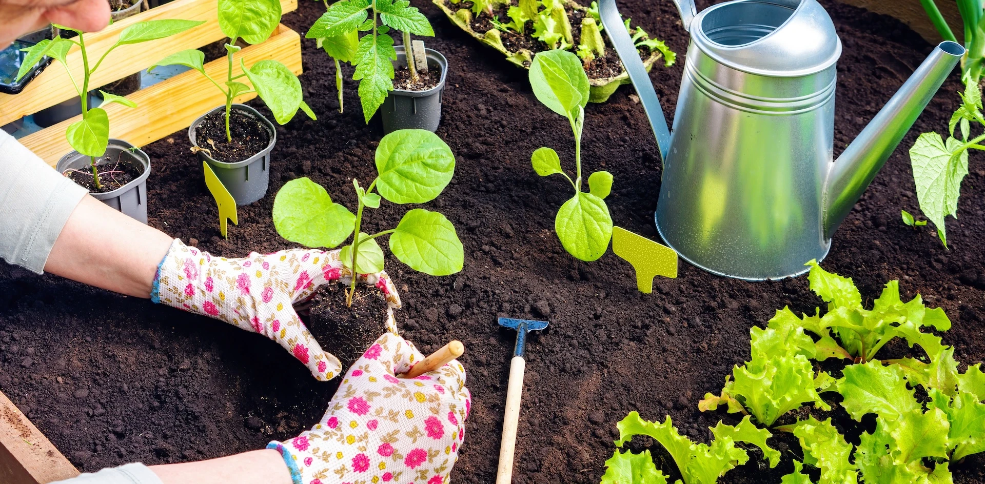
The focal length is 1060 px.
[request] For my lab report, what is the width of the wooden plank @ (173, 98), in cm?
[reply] 4.7
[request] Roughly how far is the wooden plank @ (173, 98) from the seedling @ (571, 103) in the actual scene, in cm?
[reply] 43.0
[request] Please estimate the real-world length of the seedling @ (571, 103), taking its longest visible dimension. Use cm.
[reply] 17.3
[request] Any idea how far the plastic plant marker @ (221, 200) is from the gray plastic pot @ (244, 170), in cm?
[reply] 5.1
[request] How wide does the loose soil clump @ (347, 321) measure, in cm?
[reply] 6.4
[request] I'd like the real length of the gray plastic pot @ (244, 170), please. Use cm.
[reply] 9.4
